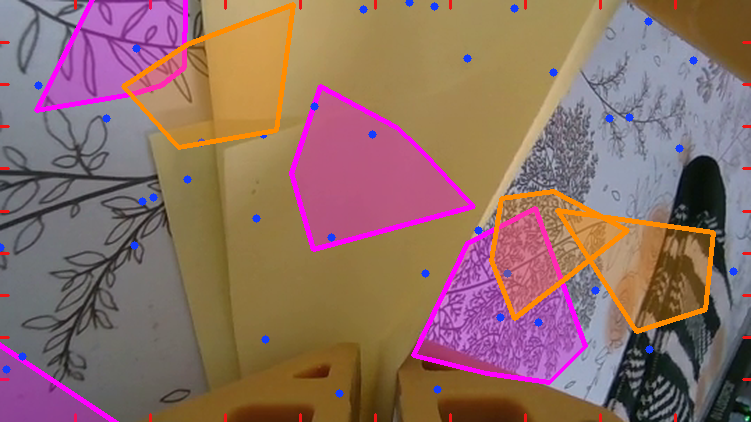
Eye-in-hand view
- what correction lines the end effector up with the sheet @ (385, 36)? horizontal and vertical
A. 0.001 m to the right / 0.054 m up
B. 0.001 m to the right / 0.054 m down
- A
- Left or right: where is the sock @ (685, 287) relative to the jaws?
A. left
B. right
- B
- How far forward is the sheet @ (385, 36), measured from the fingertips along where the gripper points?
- 0.011 m
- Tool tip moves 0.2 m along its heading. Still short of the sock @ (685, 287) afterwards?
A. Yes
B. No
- B
